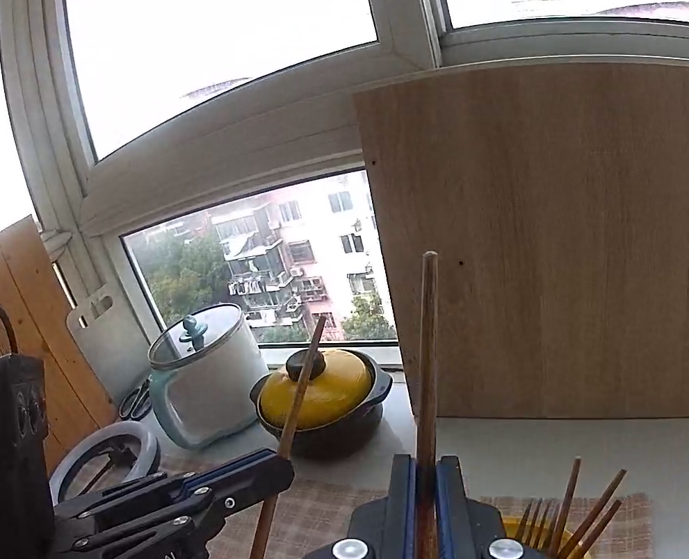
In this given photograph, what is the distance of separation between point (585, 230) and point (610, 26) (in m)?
0.254

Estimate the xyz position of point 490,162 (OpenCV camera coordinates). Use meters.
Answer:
(0.143, -0.123, 0.406)

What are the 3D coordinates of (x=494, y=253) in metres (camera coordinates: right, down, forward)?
(0.158, -0.030, 0.435)

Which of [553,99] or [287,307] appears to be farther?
[287,307]

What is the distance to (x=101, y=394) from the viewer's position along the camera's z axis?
75.3 centimetres

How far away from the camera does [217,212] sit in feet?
2.340

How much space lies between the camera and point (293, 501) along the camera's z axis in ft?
1.522

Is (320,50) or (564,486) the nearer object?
(564,486)

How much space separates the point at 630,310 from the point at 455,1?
0.425 metres

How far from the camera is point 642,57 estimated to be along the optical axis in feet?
1.010

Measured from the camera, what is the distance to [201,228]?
74.2 cm

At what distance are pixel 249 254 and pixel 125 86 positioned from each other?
1.300 ft

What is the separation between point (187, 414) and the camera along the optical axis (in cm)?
57.4

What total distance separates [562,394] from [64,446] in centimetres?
85.4

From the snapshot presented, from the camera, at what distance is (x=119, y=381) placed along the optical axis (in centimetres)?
80.1

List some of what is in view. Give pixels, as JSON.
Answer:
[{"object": "ring light", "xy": [101, 461]}]

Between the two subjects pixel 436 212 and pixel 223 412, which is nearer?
pixel 436 212

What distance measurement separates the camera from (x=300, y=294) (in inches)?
28.50
